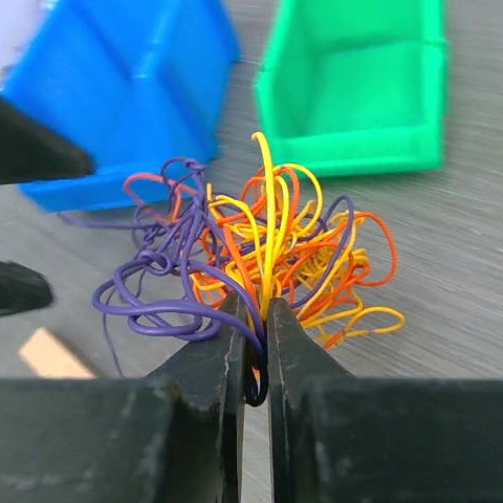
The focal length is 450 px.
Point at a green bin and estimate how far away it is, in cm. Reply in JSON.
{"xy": [351, 84], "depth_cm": 39.7}
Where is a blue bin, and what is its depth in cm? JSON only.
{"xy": [121, 73], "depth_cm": 49.9}
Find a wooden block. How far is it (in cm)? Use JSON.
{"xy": [46, 355], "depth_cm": 32.9}
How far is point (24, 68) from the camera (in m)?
0.377
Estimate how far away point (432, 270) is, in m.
0.287
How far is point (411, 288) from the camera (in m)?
0.285
